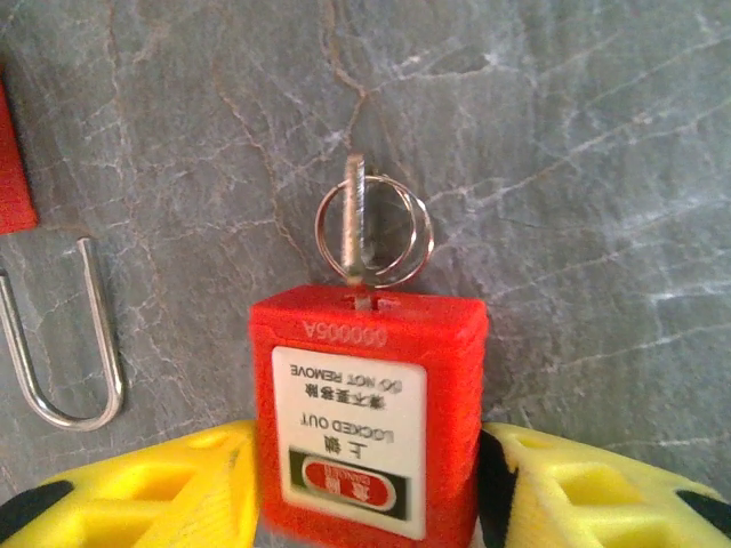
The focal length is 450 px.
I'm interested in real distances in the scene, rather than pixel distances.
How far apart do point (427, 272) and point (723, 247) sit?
47mm

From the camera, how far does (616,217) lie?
0.07 metres

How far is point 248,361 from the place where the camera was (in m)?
0.11

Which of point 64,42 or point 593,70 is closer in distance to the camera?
point 593,70

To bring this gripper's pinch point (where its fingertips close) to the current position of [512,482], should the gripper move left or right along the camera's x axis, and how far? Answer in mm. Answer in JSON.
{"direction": "right", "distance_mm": 23}

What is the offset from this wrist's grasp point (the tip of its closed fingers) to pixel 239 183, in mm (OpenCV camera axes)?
(-27, -55, 3)

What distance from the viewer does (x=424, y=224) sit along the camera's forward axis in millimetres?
85

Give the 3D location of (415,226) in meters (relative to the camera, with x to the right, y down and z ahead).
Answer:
(0.010, -0.009, 0.085)

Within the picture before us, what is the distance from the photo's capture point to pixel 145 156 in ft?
0.34

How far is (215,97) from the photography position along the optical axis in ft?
0.31

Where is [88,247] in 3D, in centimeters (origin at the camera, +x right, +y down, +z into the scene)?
(-6.9, -0.7, 11.4)

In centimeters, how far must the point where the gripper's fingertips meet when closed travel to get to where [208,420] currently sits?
4.7

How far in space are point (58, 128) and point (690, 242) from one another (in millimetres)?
138

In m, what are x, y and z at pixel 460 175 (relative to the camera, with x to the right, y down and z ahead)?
(0.018, -0.018, 0.080)

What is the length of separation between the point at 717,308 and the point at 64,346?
0.514 feet

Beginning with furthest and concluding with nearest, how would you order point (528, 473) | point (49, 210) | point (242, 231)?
point (49, 210)
point (242, 231)
point (528, 473)

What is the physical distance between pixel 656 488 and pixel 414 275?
1.96 inches

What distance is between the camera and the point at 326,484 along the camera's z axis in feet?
0.27

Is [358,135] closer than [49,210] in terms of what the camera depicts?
Yes

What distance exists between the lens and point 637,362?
77mm

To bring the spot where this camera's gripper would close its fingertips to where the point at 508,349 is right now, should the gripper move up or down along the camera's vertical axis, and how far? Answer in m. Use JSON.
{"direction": "up", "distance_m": 0.021}

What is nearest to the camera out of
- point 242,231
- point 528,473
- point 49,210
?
point 528,473

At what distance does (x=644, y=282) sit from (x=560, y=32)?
42mm

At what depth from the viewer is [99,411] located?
0.13m

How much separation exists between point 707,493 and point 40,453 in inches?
7.09

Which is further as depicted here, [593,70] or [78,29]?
[78,29]

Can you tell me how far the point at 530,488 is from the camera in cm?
6.4
